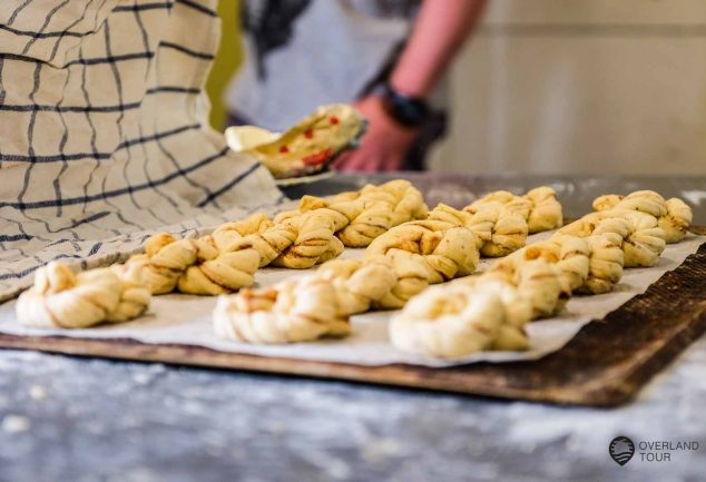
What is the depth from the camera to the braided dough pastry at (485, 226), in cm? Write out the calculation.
Edge pixels: (428, 218), (522, 215)
Physical size parallel to the image plane ≈ 8.2 cm
Size in pixels = sqrt((522 - 428)^2 + (218 - 215)^2) = 94 px
Focal length ≈ 1770 px
Distance from the camera = focal length * physical size / size in pixels = 1770 * 8.2 / 94 = 154.4 cm
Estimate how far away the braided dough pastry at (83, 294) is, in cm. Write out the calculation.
Edge pixels: (20, 294), (151, 298)
Physical size parallel to the image plane ≈ 9.7 cm
Size in pixels = sqrt((151 - 20)^2 + (298 - 294)^2) = 131 px
Distance from the camera = focal length * physical size / size in pixels = 1770 * 9.7 / 131 = 131.1 cm
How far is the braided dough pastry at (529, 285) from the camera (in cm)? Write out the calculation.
Edge pixels: (503, 258), (560, 312)
Physical size parallel to the image plane ≈ 5.7 cm
Size in pixels = sqrt((560 - 503)^2 + (312 - 258)^2) = 79 px
Distance from the camera = focal length * physical size / size in pixels = 1770 * 5.7 / 79 = 127.7 cm
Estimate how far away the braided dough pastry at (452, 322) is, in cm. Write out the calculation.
Edge pixels: (388, 326), (532, 309)
Physical size parallel to the image plane ≈ 9.9 cm
Size in pixels = sqrt((532 - 388)^2 + (326 - 309)^2) = 145 px
Distance from the camera = focal length * physical size / size in pixels = 1770 * 9.9 / 145 = 120.8 cm
